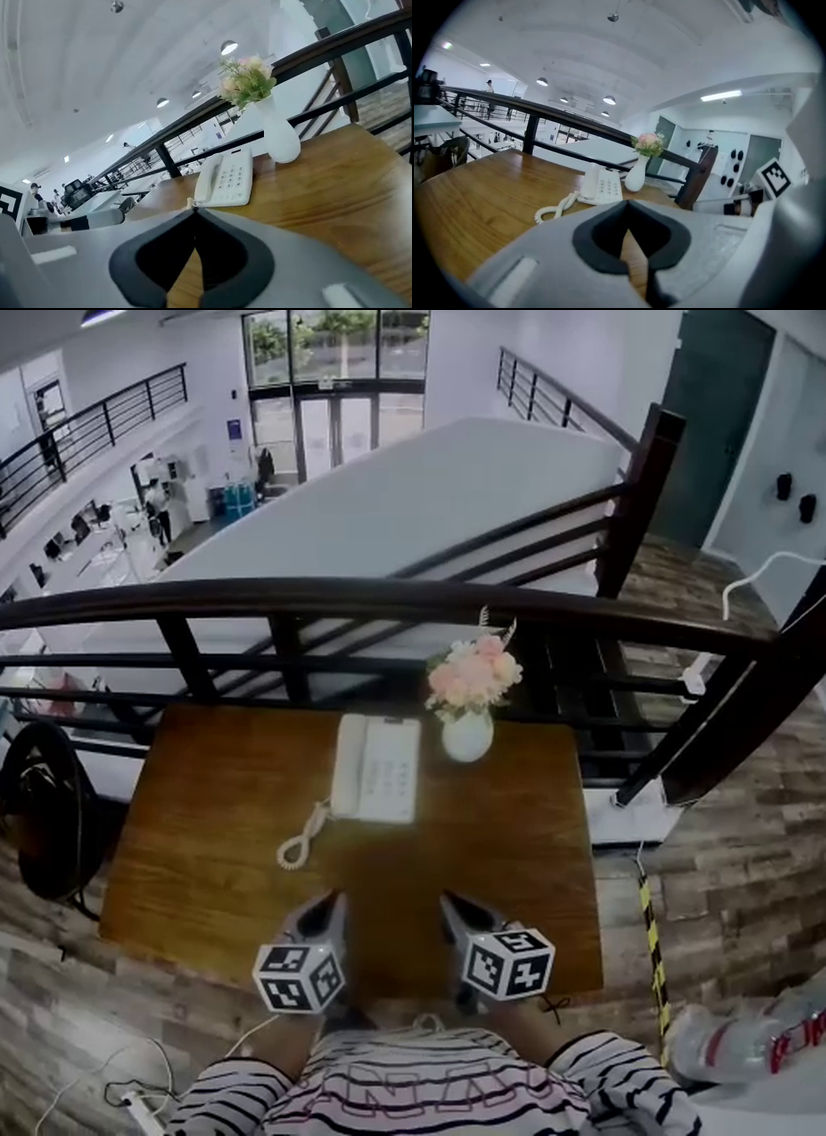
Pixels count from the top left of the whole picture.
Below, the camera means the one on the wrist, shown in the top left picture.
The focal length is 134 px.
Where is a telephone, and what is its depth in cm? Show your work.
Position in the image: (225, 179)
Opposite edges: (198, 177), (252, 177)
Size in pixels = 252 - 198 = 54 px
Real size: about 16.4 cm
Depth = focal length * real size / size in pixels = 134 * 16.4 / 54 = 40.7 cm
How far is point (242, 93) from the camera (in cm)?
32.6
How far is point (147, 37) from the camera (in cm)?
305.2
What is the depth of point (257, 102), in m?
0.368
